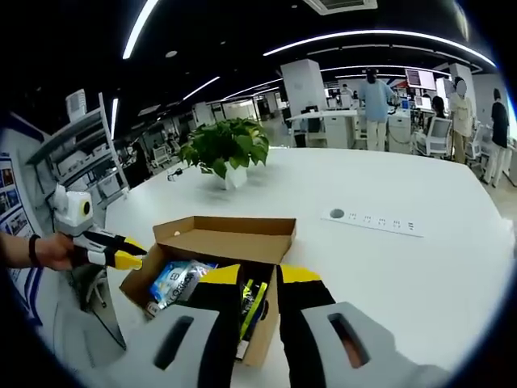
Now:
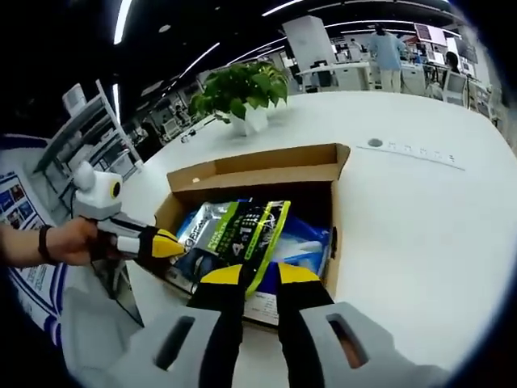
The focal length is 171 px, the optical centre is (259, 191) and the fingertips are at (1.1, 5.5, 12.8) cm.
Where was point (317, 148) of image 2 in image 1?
[280, 222]
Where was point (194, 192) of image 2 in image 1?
[173, 248]
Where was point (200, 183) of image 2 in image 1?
[180, 238]
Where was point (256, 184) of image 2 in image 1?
[221, 256]
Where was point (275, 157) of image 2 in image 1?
[244, 224]
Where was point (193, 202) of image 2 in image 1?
[172, 252]
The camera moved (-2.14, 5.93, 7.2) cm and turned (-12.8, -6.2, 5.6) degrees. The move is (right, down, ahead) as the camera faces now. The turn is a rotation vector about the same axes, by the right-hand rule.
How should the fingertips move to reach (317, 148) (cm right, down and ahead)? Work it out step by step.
In image 1: (280, 222)
Lens distortion: too large to triangulate
Depth by eye ~ 30.5 cm
Right of the camera ~ 11.2 cm
Down from the camera ~ -8.3 cm
Offset = (right, down, depth) - fingertips = (11.2, -8.3, 30.5) - (1.1, 5.5, 12.8) = (10.1, -13.8, 17.7) cm
Between the fingers? no
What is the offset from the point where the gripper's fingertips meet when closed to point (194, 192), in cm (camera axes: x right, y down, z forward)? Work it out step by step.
In image 1: (173, 248)
Lens distortion: too large to triangulate
Depth by eye ~ 27.7 cm
Right of the camera ~ -11.1 cm
Down from the camera ~ 0.2 cm
Offset = (right, down, depth) - fingertips = (-11.1, 0.2, 27.7) - (1.1, 5.5, 12.8) = (-12.2, -5.3, 14.9) cm
Between the fingers? no
